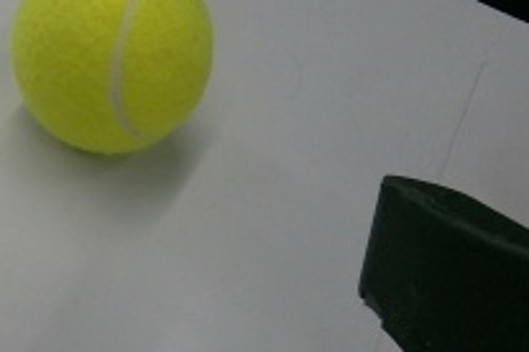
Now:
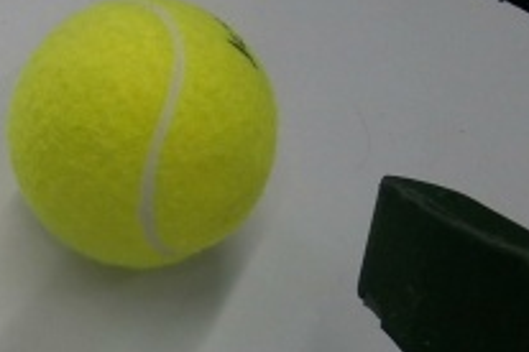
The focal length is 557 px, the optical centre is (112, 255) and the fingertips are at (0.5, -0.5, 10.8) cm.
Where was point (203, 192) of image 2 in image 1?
[157, 77]
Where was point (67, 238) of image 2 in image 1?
[58, 126]
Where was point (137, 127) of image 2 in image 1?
[107, 27]
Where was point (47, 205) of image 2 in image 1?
[42, 94]
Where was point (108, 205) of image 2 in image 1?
[88, 89]
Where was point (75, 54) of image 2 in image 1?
out of view
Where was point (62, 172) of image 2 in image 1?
[54, 65]
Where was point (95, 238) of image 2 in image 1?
[79, 118]
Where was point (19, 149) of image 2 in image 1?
[20, 54]
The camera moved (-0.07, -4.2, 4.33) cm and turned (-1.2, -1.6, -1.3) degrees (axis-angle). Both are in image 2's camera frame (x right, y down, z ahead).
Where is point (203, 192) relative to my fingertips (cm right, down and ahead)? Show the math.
Match in image 1: (157, 77)
Lens distortion: small
Corrected for the turn = (157, 77) rotated by (1.2, 1.6, 1.3) degrees = (177, 65)
Shift in y = 65 - 192 = -127 px
Pixels from centre = 65 - 255 = -190 px
Depth = (focal length * move down - pixels from centre * move ahead) / shift = (557 * (-4.2) - (-190) * 4.33) / (-127) = (-2339.4 - (-822.7)) / (-127) = -1516.7 / (-127) = 11.9 cm
Right of the camera = (x - centre x) * depth / focal length = (203 - 112) * 11.9 / 557 = 1.9 cm
Down from the camera = (y - centre y) * depth / focal length = (192 - 255) * 11.9 / 557 = -1.3 cm
Offset = (right, down, depth) - fingertips = (1.9, -1.3, 11.9) - (0.5, -0.5, 10.8) = (1.4, -0.8, 1.1) cm
Between the fingers? maybe
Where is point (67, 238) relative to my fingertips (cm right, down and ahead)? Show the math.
Match in image 1: (58, 126)
Lens distortion: small
Corrected for the turn = (58, 126) rotated by (1.2, 1.6, 1.3) degrees = (77, 113)
Shift in y = 113 - 238 = -125 px
Pixels from centre = 113 - 255 = -142 px
Depth = (focal length * move down - pixels from centre * move ahead) / shift = (557 * (-4.2) - (-142) * 4.33) / (-125) = (-2339.4 - (-614.86)) / (-125) = -1724.54 / (-125) = 13.8 cm
Right of the camera = (x - centre x) * depth / focal length = (67 - 112) * 13.8 / 557 = -1.1 cm
Down from the camera = (y - centre y) * depth / focal length = (238 - 255) * 13.8 / 557 = -0.4 cm
Offset = (right, down, depth) - fingertips = (-1.1, -0.4, 13.8) - (0.5, -0.5, 10.8) = (-1.6, 0.1, 3.0) cm
Between the fingers? no
